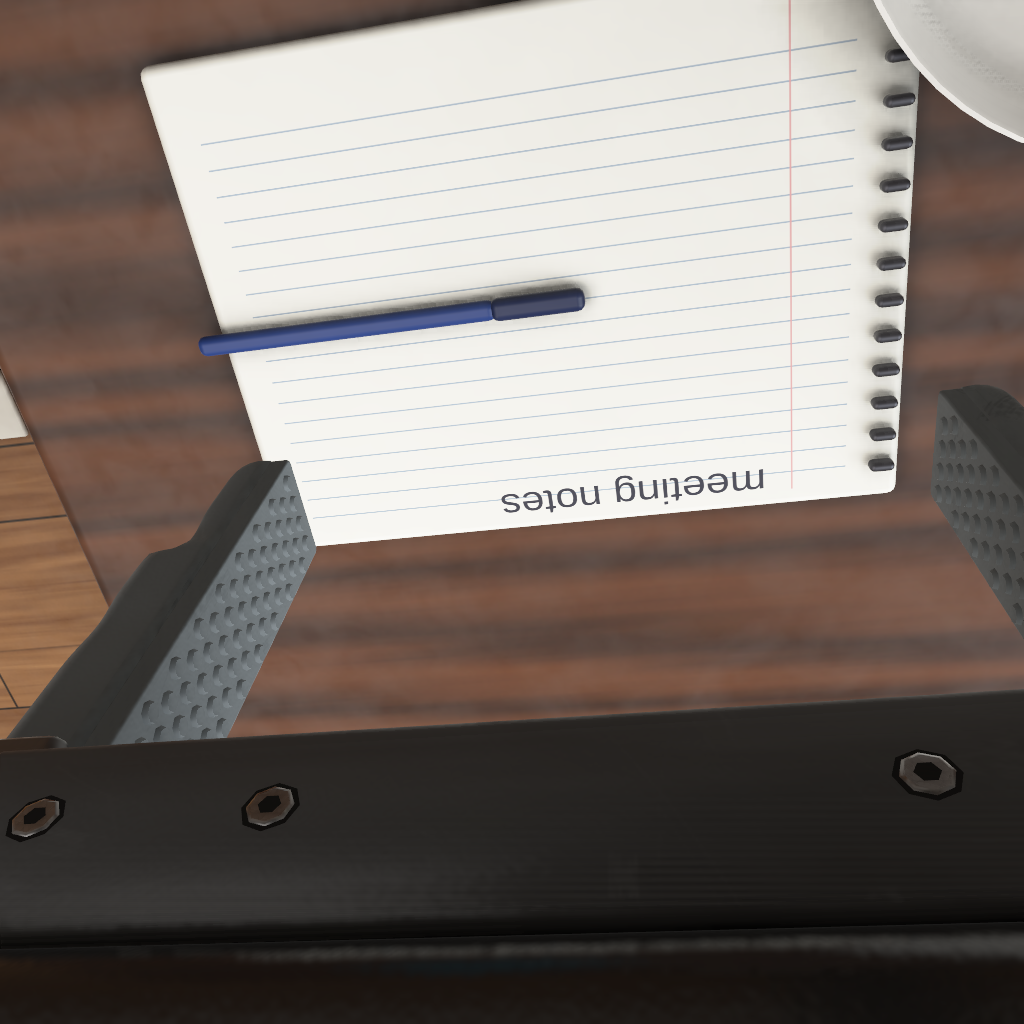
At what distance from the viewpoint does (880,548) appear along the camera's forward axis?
502 millimetres

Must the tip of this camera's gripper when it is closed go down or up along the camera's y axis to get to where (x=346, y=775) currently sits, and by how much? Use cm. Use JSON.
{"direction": "down", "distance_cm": 2.8}

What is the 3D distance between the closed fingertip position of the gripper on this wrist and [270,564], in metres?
0.059

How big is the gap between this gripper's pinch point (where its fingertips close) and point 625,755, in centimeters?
9.4

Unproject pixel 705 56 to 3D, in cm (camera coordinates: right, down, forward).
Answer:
(8.0, -18.8, 38.0)

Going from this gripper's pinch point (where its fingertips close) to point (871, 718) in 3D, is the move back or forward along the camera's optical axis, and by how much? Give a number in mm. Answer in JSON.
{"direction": "back", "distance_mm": 91}

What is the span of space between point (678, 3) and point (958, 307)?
0.625 ft

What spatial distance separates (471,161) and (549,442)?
14.2cm

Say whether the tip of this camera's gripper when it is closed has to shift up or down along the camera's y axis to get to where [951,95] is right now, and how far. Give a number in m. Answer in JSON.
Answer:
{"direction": "up", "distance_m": 0.149}

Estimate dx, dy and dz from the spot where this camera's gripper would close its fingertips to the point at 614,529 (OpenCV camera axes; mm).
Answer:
(40, 16, 345)

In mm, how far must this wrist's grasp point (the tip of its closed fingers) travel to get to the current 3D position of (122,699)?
87

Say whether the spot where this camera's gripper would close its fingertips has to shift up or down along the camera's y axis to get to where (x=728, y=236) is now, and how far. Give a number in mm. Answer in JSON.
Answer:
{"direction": "up", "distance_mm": 118}

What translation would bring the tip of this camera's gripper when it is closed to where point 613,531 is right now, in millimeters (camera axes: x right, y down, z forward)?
(40, 17, 346)

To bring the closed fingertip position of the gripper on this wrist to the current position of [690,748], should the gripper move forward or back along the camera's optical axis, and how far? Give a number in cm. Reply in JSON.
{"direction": "back", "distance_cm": 9.0}

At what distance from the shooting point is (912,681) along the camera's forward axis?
54.5cm

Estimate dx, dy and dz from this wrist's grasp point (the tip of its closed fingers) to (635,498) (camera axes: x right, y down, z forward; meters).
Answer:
(0.049, -0.001, 0.323)

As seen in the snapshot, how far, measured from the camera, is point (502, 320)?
43.5 centimetres

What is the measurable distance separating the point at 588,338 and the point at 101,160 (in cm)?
24.3

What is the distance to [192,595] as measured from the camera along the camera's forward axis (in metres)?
0.130

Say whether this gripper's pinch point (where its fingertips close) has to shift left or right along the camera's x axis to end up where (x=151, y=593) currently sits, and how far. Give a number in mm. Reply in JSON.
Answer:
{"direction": "left", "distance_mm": 67}
